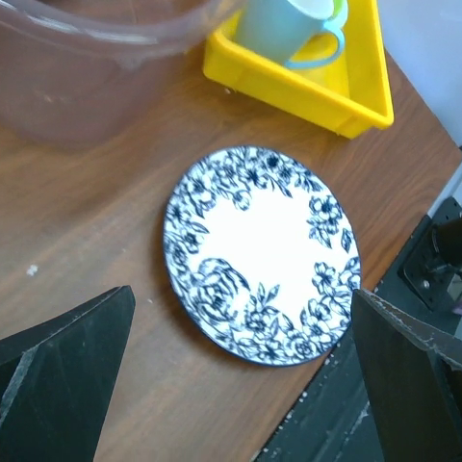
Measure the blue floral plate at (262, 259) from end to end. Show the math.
Actual size ≈ 21.3 cm
Edges: (202, 159), (321, 353)
Apparent size = √((321 − 202)² + (353 − 159)²) = 228 px
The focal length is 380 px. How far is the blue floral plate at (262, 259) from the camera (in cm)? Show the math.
Distance = focal length × actual size / apparent size = 380 × 21.3 / 228 = 35.5 cm
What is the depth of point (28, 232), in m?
0.279
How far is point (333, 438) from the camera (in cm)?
34.7
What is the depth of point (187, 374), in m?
0.304
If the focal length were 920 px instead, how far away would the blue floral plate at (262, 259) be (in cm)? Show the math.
Distance = focal length × actual size / apparent size = 920 × 21.3 / 228 = 85.9 cm
